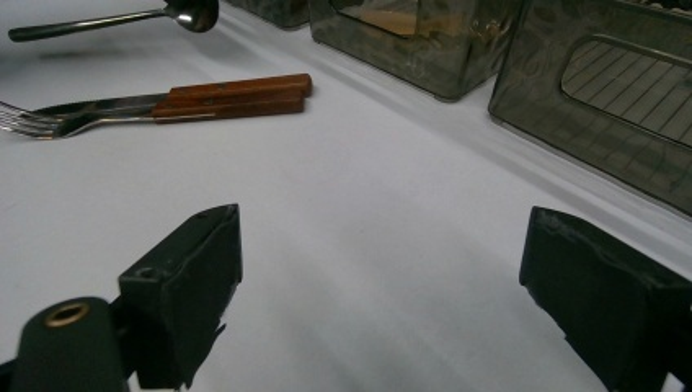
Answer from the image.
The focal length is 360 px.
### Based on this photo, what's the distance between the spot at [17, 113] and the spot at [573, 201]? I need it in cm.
around 34.4 centimetres

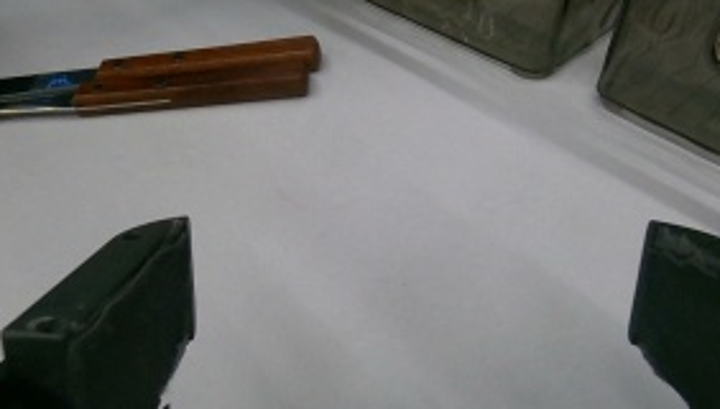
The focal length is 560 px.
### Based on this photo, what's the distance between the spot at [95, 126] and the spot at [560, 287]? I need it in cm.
around 18.9 centimetres

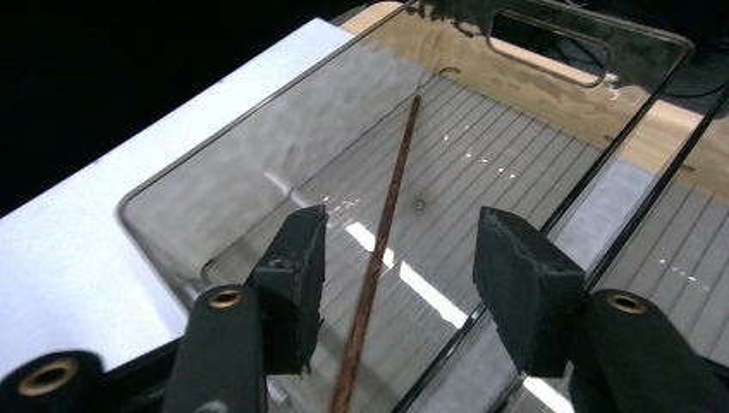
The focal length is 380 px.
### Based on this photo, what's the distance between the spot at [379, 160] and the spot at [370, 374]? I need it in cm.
around 14.0 centimetres

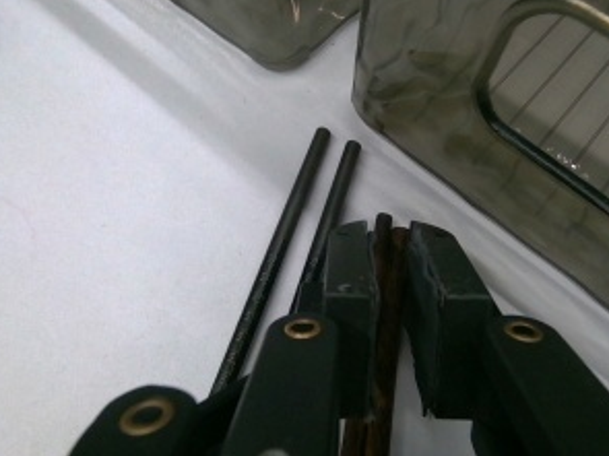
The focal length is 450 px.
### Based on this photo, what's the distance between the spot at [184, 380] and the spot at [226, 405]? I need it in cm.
around 4.4 centimetres

